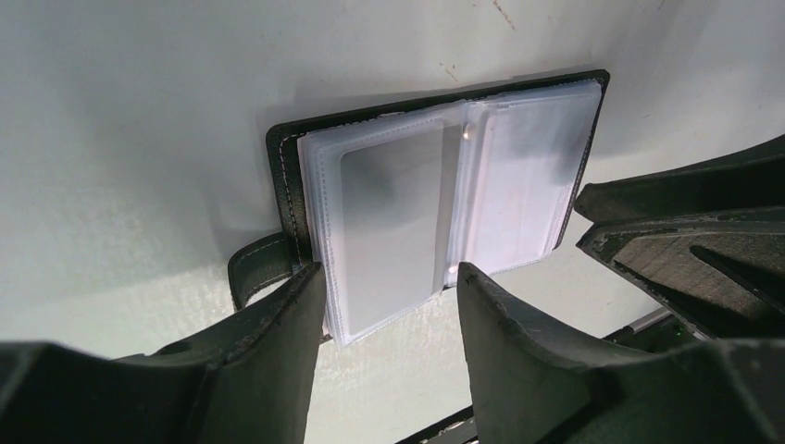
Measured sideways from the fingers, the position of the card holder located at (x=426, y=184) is 14 millimeters right.
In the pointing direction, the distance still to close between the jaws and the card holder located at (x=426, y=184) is 32 millimeters.
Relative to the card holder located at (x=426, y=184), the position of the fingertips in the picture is lower.
